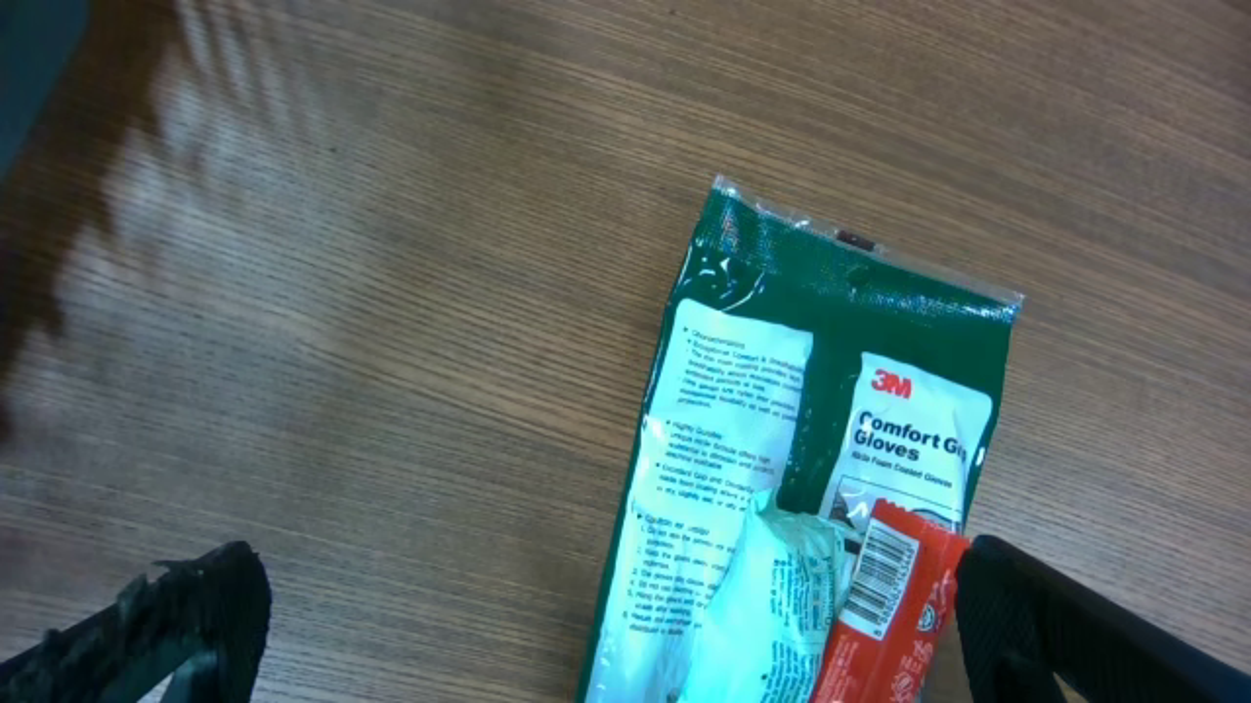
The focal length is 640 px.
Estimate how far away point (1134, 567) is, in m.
0.26
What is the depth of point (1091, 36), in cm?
28.3
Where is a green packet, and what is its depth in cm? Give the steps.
Position in the image: (827, 383)
Opposite edges: (637, 435), (965, 514)
Apparent size = √((965 - 637)² + (514 - 435)²) = 337 px
True size ≈ 12.8 cm
Depth = focal length · true size / apparent size = 640 · 12.8 / 337 = 24.3 cm
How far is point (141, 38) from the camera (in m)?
0.22
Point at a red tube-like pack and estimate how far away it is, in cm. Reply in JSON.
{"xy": [902, 598], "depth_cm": 18.7}
